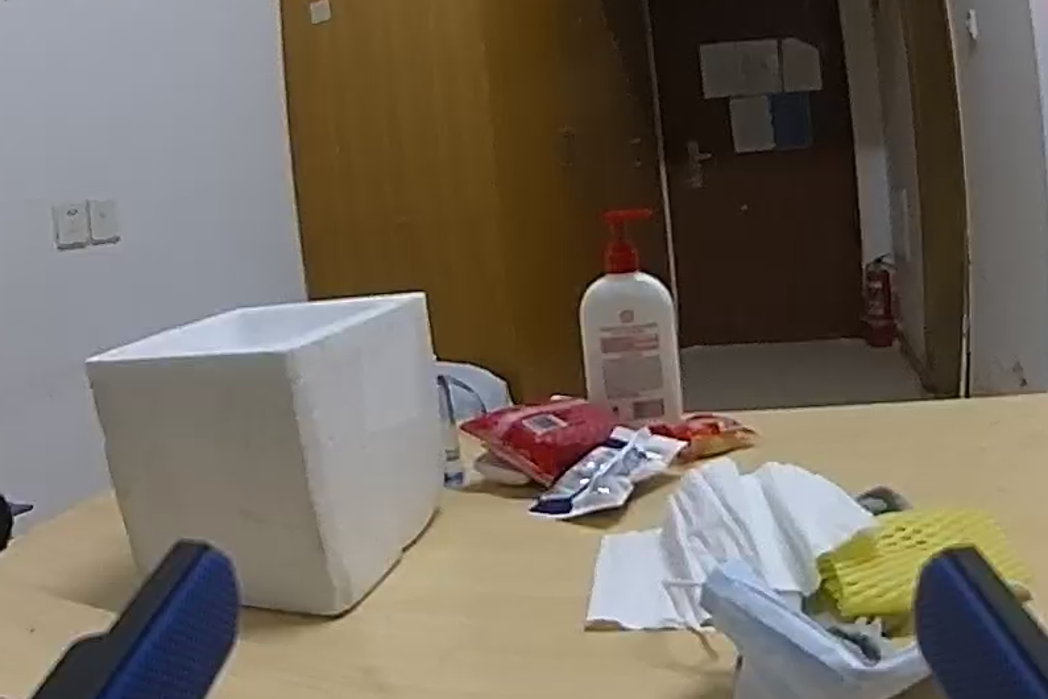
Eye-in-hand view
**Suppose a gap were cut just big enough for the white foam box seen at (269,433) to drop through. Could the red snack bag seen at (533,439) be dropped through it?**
Yes.

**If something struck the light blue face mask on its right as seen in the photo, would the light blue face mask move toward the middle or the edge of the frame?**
The middle.

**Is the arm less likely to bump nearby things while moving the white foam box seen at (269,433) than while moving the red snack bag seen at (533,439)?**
No.

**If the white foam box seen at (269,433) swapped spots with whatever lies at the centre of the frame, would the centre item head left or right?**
Left.

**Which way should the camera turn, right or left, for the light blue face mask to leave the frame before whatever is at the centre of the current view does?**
Left.

